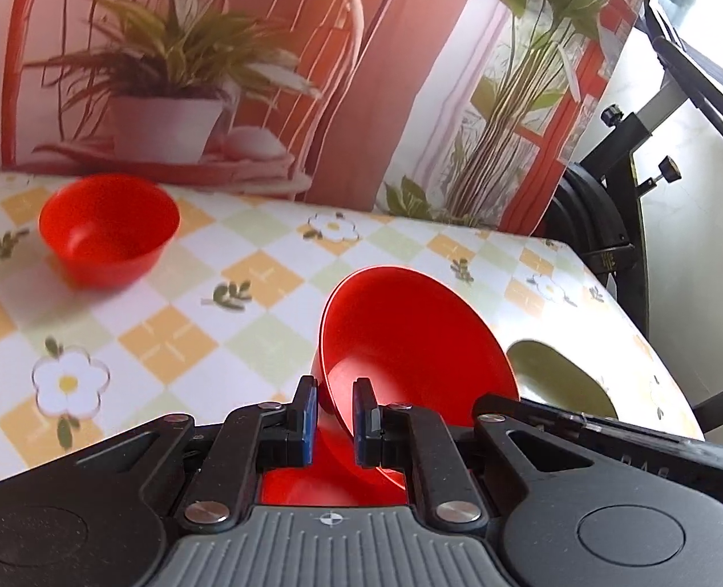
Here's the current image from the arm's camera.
Prompt: Depth ordering question: the small red bowl at (108, 227) in front of the exercise bike at (619, 149) relative to the camera? Format: JSON
Response: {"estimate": true}

Prompt: Give the depth of the surface at (63, 167) relative to the camera. Answer in cm. Format: JSON
Response: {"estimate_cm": 41.4}

Prompt: Could you check which is nearer to the camera, the large red bowl at (415, 349) or the checkered table at (169, 343)? Format: JSON
Response: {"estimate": "large red bowl"}

Prompt: farther from camera: the surface at (497, 321) or the surface at (61, 219)? Format: JSON
Response: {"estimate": "surface at (497, 321)"}

Prompt: Range to the surface at (171, 222) in cm? Format: JSON
Response: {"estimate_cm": 31.6}

Prompt: Check if the surface at (260, 206) is closer to camera than the surface at (659, 266). Format: JSON
Response: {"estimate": true}

